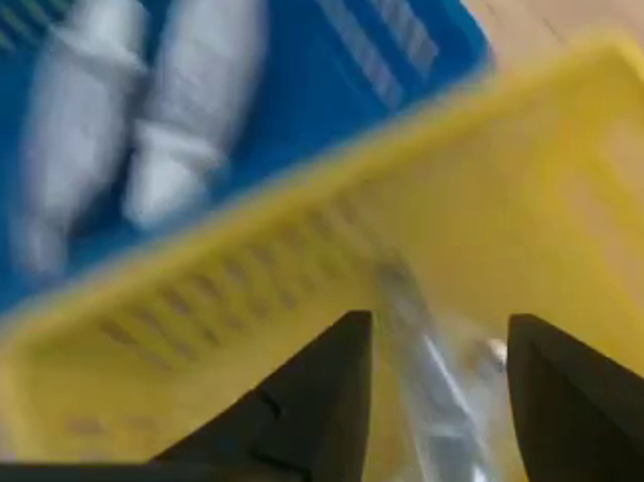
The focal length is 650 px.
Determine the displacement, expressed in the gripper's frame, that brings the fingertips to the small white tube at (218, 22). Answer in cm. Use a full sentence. Move 5.9 cm to the left, 4.6 cm up and 9.3 cm forward.
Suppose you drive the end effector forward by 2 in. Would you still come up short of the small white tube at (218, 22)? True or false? true
